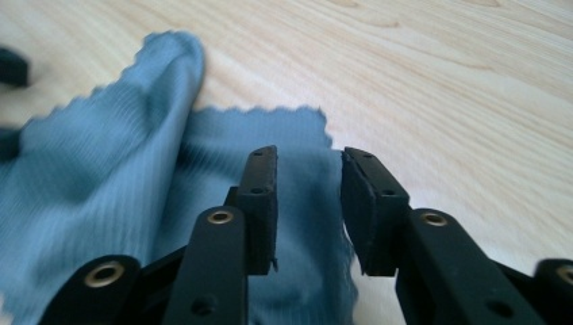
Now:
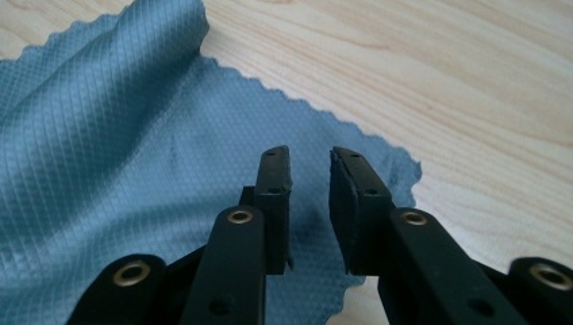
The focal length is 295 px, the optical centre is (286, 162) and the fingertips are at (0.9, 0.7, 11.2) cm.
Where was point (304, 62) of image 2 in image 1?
[414, 78]
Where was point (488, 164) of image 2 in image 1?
out of view
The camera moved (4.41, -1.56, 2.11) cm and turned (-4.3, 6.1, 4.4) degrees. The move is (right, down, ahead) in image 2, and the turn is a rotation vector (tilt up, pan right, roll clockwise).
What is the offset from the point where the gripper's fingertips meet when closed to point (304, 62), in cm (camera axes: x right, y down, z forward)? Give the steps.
Match in image 1: (414, 78)
Lens distortion: small
Without the rotation = (414, 78) rotated by (4.3, -6.1, -4.4) degrees = (373, 49)
Disparity in x = 373 − 304 = 69 px
Pixels from centre = 373 − 286 = 87 px
Depth = (focal length × move right − pixels from centre × move ahead) / disparity = (295 × 4.41 − 87 × 2.11) / 69 = (1300.95 − 183.57) / 69 = 1117.38 / 69 = 16.2 cm
Right of the camera = (x − centre x) × depth / focal length = (304 − 286) × 16.2 / 295 = 1.0 cm
Down from the camera = (y − centre y) × depth / focal length = (62 − 162) × 16.2 / 295 = -5.5 cm
Offset = (right, down, depth) − fingertips = (1.0, -5.5, 16.2) − (0.9, 0.7, 11.2) = (0.1, -6.2, 5.0) cm
Is that point where the fingertips would close? no
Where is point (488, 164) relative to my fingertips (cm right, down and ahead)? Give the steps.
Match in image 1: out of view, so can't triangulate
Estimated depth ≈ 14.1 cm
Right of the camera = (x − centre x) × depth / focal length = (488 − 286) × 14.1 / 295 = 9.7 cm
Down from the camera = (y − centre y) × depth / focal length = (164 − 162) × 14.1 / 295 = 0.1 cm
Offset = (right, down, depth) − fingertips = (9.7, 0.1, 14.1) − (0.9, 0.7, 11.2) = (8.8, -0.6, 2.9) cm
Is that point where the fingertips would close? no
